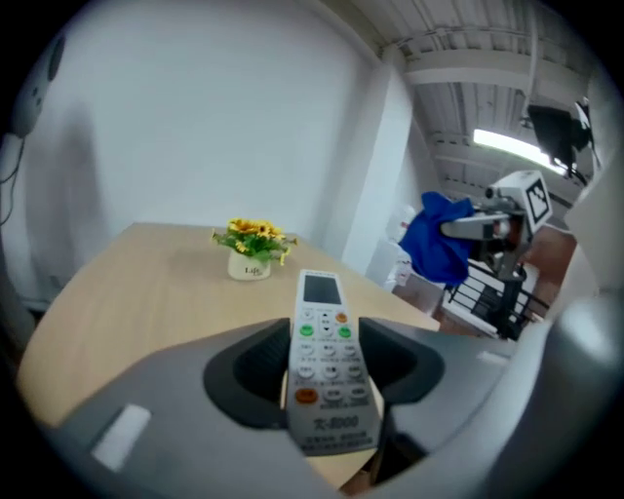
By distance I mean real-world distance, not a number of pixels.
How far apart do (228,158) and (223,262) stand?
57.3 cm

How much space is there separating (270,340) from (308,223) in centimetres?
102.9

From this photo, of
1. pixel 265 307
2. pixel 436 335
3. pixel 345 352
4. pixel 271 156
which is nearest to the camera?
pixel 436 335

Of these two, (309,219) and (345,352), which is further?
(309,219)

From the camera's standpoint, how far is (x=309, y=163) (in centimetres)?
89.4

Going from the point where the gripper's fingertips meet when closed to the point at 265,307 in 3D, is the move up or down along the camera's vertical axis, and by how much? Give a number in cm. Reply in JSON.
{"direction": "down", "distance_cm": 8.1}

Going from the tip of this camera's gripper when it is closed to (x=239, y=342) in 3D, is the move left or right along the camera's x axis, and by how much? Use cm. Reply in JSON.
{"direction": "left", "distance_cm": 4.7}

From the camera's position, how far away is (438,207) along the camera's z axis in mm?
158

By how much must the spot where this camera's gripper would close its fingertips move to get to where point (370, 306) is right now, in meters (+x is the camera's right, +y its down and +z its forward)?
(0.163, 0.125, 0.305)

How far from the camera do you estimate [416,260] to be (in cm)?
18.1

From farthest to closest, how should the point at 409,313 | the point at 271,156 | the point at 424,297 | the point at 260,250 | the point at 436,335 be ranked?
the point at 424,297
the point at 271,156
the point at 409,313
the point at 260,250
the point at 436,335

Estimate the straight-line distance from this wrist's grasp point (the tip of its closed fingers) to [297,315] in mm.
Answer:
22

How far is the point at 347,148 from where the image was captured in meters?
1.003

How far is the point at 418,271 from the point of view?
18.0 cm

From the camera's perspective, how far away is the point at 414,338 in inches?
2.50

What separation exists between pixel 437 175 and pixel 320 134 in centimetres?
325.5

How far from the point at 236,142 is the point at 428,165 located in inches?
119.98

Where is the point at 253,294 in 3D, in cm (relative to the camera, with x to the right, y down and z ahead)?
(-14.8, 11.5, 33.8)

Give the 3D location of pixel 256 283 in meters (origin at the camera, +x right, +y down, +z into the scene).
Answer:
(-0.158, 0.097, 0.386)

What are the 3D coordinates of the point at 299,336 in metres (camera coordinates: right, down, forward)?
(-0.011, 0.067, 0.100)

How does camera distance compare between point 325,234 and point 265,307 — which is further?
point 325,234

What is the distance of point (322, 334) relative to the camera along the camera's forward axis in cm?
10.2

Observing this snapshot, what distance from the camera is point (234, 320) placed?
24.8 centimetres

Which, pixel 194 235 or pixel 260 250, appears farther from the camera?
pixel 194 235

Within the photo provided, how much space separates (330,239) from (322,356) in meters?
1.102

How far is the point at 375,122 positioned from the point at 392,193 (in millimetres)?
590

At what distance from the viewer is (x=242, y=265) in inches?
14.20
